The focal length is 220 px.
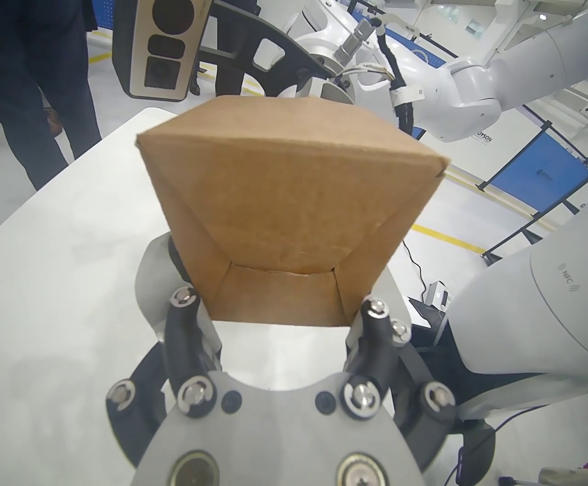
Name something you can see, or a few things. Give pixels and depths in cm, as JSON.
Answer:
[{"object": "carton", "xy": [289, 184], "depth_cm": 5.8}]

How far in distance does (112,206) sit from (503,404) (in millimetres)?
783

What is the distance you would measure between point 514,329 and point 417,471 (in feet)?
1.36

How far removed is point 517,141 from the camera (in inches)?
100.68

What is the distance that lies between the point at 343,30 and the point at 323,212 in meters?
0.20

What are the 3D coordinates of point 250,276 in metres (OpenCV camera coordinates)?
(-0.013, 0.012, 0.092)

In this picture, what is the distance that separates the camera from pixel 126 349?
24.0 cm

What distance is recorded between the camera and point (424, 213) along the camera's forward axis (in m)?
2.09

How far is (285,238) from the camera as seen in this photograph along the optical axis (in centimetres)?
7.3

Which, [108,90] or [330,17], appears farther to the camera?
[108,90]

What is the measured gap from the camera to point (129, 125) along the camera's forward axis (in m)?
0.49

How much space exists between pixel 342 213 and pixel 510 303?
42.5 cm

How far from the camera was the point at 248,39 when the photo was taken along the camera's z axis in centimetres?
13.4

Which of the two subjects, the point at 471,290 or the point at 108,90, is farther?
the point at 108,90

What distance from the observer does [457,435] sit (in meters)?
0.56

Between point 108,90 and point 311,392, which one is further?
point 108,90

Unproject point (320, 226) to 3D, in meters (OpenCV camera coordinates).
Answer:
(0.012, -0.006, 0.069)

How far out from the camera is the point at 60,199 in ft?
1.05
